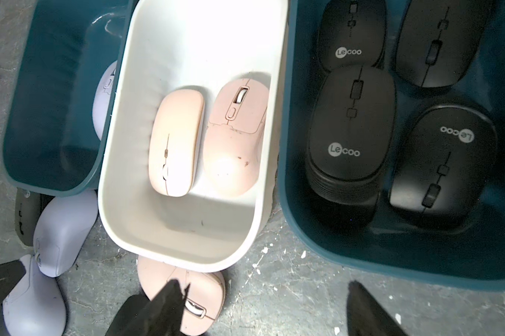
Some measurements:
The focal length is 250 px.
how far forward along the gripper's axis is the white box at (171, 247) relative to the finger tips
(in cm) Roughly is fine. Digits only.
10

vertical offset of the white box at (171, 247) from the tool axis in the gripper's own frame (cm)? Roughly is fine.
8 down

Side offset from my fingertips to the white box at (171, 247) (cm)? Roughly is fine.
9 left

